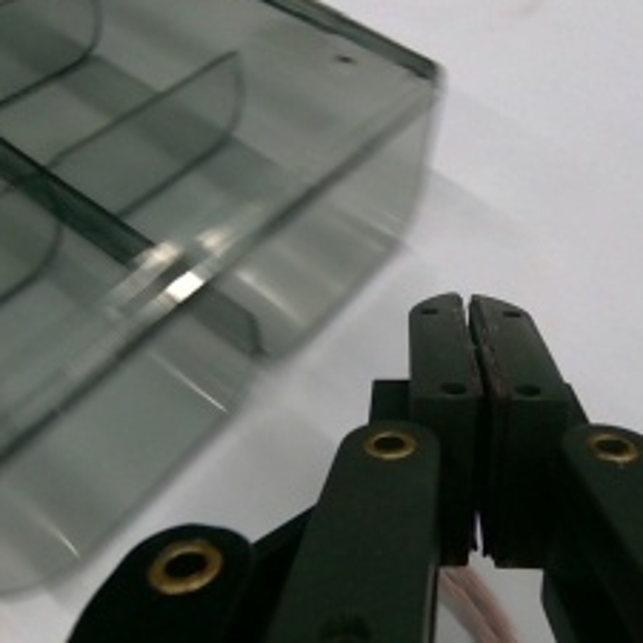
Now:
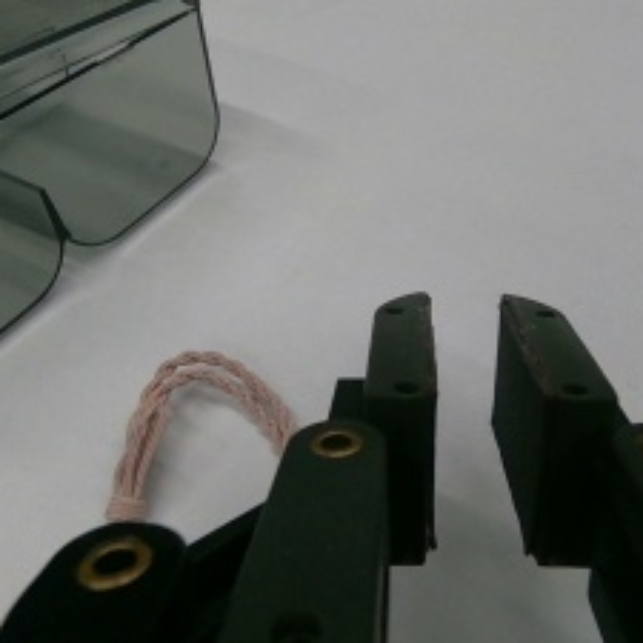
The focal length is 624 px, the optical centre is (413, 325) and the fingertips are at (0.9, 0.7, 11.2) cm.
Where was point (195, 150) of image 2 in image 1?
[391, 230]
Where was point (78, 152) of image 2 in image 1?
[303, 242]
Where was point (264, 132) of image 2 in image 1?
[453, 203]
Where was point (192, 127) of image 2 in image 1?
[394, 201]
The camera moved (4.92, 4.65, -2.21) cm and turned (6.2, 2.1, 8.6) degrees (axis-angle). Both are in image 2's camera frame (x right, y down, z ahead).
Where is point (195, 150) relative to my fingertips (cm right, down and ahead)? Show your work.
Match in image 1: (391, 230)
Lens distortion: small
With the camera's turn undone = (391, 230) rotated by (-6.2, -2.1, -8.6) degrees = (360, 304)
Shift in x = 360 − 195 = 165 px
Pixels from centre = 360 − 413 = -53 px
Depth = (focal length × move right − pixels from centre × move ahead) / shift = (624 × 4.92 − (-53) × (-2.21)) / 165 = (3070.08 − 117.13) / 165 = 2952.95 / 165 = 17.9 cm
Right of the camera = (x − centre x) × depth / focal length = (195 − 413) × 17.9 / 624 = -6.3 cm
Down from the camera = (y − centre y) × depth / focal length = (150 − 325) × 17.9 / 624 = -5.0 cm
Offset = (right, down, depth) − fingertips = (-6.3, -5.0, 17.9) − (0.9, 0.7, 11.2) = (-7.2, -5.7, 6.7) cm
Would closing now pinch that exact spot? no
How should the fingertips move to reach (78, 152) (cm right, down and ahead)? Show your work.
Match in image 1: (303, 242)
Lens distortion: small
With the camera's turn undone = (303, 242) rotated by (-6.2, -2.1, -8.6) degrees = (274, 328)
Shift in x = 274 − 78 = 196 px
Pixels from centre = 274 − 413 = -139 px
Depth = (focal length × move right − pixels from centre × move ahead) / shift = (624 × 4.92 − (-139) × (-2.21)) / 196 = (3070.08 − 307.19) / 196 = 2762.89 / 196 = 14.1 cm
Right of the camera = (x − centre x) × depth / focal length = (78 − 413) × 14.1 / 624 = -7.6 cm
Down from the camera = (y − centre y) × depth / focal length = (152 − 325) × 14.1 / 624 = -3.9 cm
Offset = (right, down, depth) − fingertips = (-7.6, -3.9, 14.1) − (0.9, 0.7, 11.2) = (-8.5, -4.6, 2.9) cm
Would closing now pinch that exact spot? no
